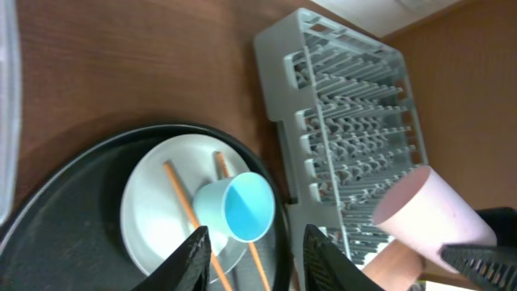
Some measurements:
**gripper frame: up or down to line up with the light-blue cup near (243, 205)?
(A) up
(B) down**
(B) down

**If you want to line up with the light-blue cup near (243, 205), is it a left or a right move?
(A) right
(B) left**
(B) left

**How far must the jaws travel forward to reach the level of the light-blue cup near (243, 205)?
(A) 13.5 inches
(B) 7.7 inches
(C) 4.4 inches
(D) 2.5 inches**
(B) 7.7 inches

